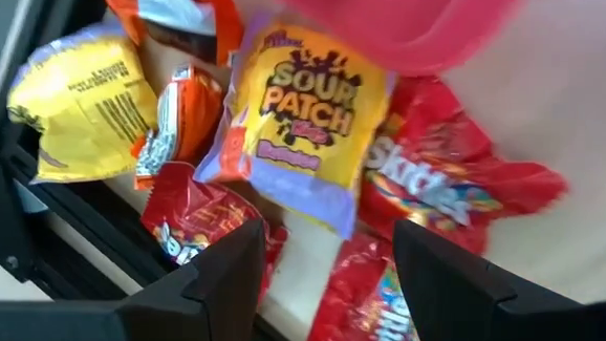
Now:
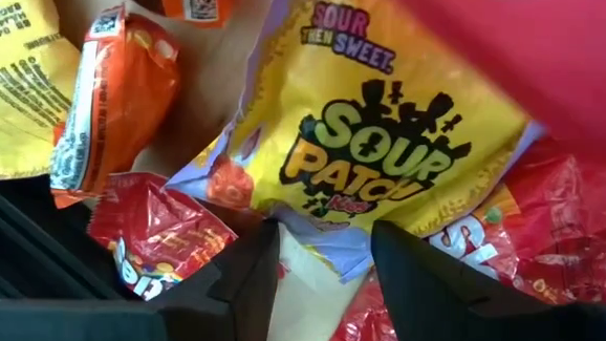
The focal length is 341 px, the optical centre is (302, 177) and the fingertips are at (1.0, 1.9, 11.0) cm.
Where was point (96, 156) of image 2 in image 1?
[179, 148]
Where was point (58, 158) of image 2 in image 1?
[155, 151]
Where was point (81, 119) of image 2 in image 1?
[171, 126]
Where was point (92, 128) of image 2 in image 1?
[178, 131]
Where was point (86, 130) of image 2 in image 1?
[174, 132]
